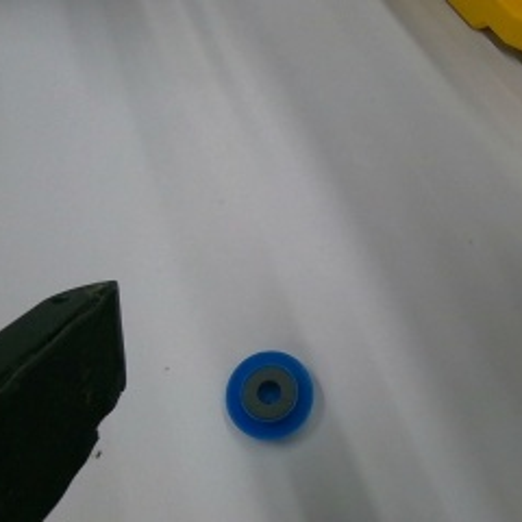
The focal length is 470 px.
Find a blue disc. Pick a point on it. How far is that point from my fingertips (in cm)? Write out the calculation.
Where the fingertips would meet: pixel (343, 288), depth ~ 11.2 cm
Blue disc: pixel (270, 386), depth ~ 16.3 cm
Ahead = object depth - fingertip depth = 16.3 - 11.2 = 5.1 cm
Right of the fingertips ~ -2.1 cm
Down from the fingertips ~ 3.7 cm
Straight-line distance = sqrt(ahead**2 + right**2 + down**2) = sqrt(5.1**2 + (-2.1)**2 + 3.7**2) = 6.6 cm
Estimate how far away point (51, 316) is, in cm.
7.6
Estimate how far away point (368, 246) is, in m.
0.191
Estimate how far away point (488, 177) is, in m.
0.205
